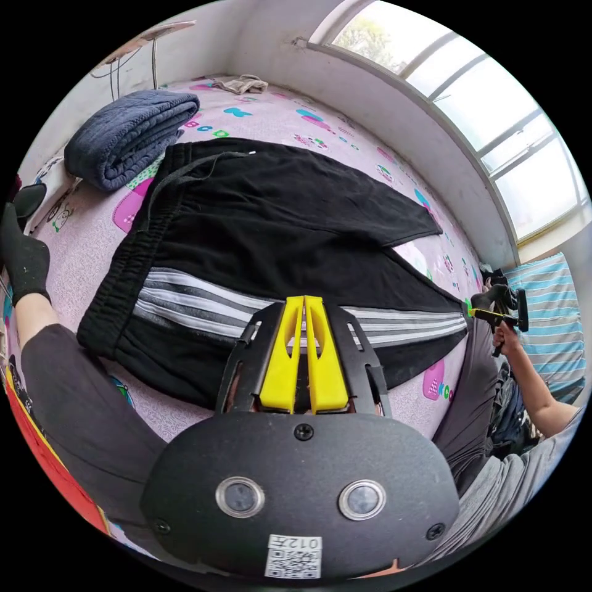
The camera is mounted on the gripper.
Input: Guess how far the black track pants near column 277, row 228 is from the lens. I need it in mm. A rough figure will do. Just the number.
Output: 273
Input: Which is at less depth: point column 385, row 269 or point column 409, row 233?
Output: point column 385, row 269
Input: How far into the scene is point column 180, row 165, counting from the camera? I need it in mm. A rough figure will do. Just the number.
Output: 231
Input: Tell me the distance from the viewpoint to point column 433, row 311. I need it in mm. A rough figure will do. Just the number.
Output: 449
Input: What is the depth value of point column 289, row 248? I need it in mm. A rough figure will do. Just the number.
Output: 281
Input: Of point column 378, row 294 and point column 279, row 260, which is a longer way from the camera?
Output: point column 378, row 294
